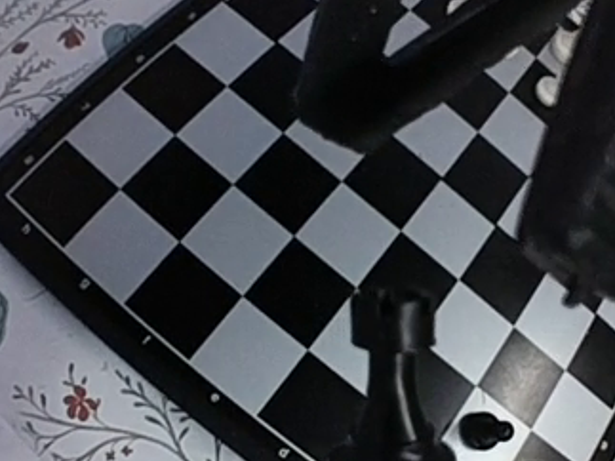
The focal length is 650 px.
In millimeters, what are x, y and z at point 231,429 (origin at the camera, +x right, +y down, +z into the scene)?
(-28, 71, 226)

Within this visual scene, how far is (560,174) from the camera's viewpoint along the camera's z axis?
5.0cm

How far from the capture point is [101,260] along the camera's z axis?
0.771 ft

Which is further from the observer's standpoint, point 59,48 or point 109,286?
point 59,48

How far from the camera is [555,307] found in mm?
269

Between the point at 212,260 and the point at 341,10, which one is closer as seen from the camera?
the point at 341,10

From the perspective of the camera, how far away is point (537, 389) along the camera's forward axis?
255 millimetres

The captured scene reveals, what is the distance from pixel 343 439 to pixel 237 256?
0.079m

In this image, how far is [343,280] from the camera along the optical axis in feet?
0.828

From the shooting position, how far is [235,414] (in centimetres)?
22.8

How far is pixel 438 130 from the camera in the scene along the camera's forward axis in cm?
28.3

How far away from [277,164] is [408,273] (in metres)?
0.069

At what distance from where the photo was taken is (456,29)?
0.103 meters

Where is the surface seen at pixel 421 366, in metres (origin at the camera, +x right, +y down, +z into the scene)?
(0.044, 0.053, 0.248)

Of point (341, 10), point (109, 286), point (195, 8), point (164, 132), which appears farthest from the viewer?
point (195, 8)

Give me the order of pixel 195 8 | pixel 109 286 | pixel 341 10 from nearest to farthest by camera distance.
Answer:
pixel 341 10, pixel 109 286, pixel 195 8

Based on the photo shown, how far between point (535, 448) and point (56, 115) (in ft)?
0.783

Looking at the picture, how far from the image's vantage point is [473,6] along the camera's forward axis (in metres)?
0.106

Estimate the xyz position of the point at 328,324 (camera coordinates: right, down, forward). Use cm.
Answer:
(0.8, 3.6, 24.5)

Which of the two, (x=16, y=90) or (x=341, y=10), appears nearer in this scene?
(x=341, y=10)

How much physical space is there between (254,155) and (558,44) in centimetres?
17.3

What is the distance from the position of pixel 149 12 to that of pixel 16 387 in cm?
17.6

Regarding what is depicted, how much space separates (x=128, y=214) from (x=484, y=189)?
151 mm
